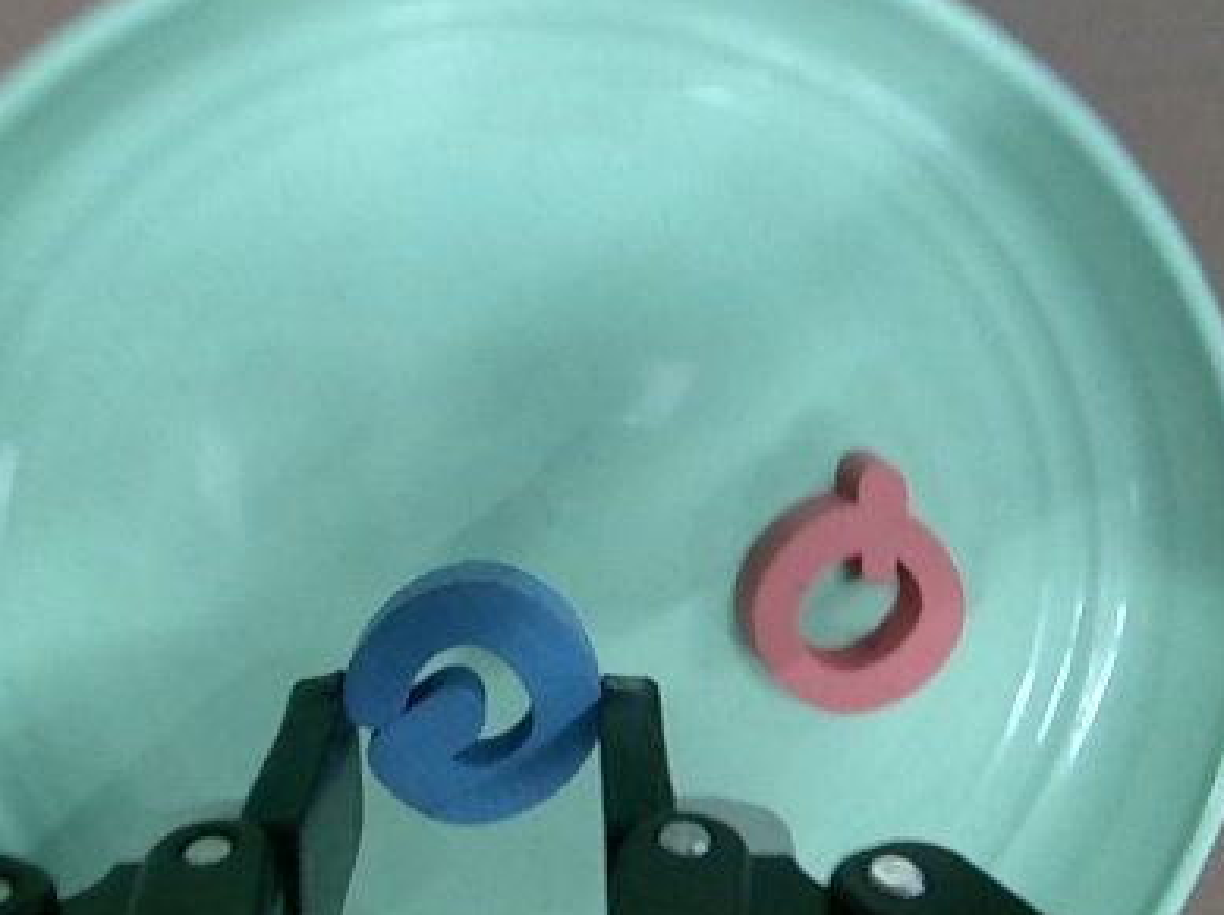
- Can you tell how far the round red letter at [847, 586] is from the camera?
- 18.1 centimeters.
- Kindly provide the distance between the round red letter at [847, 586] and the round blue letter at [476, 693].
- 6.2 centimeters.
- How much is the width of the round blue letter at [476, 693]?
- 2.9 centimeters.
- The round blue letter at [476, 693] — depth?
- 14.9 centimeters.
